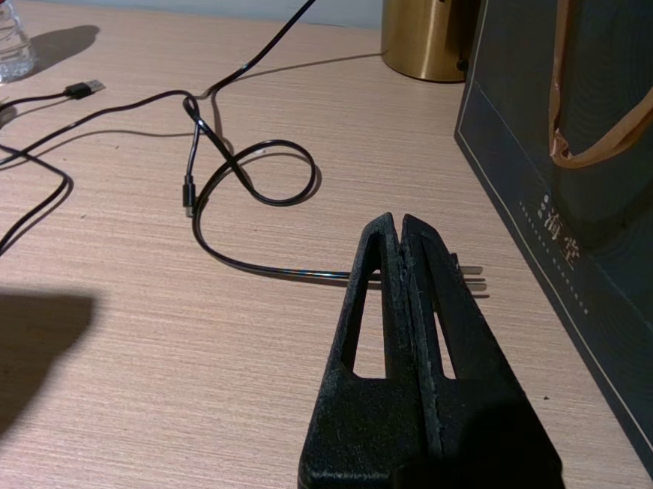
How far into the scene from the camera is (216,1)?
60.2cm

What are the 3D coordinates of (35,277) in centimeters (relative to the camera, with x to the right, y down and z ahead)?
(-17.8, 2.0, 30.8)

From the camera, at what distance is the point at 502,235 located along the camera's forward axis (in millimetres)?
326

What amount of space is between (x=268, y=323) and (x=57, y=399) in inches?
4.36

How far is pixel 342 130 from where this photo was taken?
415 mm

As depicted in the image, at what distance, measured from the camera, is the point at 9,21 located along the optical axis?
1.500 ft

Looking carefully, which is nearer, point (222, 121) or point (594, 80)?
point (594, 80)

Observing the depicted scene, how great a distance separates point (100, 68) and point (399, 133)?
0.31 metres

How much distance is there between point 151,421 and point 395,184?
0.746 ft

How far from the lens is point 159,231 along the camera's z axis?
335mm

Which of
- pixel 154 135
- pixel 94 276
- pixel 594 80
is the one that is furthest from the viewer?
pixel 154 135

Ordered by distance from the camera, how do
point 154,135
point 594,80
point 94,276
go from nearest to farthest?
point 594,80, point 94,276, point 154,135

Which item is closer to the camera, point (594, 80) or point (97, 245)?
point (594, 80)

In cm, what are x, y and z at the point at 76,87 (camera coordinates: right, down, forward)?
(-22.7, -14.3, 45.5)

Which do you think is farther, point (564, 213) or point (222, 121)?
point (222, 121)

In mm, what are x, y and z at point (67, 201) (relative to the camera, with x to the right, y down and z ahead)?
(-185, -31, 358)

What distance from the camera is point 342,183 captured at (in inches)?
14.39

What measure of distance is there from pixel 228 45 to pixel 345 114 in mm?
191

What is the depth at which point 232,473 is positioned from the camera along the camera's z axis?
22.0 cm

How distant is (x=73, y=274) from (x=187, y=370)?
4.26 inches

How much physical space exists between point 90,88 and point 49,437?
13.29 inches

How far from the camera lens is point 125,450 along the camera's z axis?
0.23 metres

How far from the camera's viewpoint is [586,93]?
8.83 inches
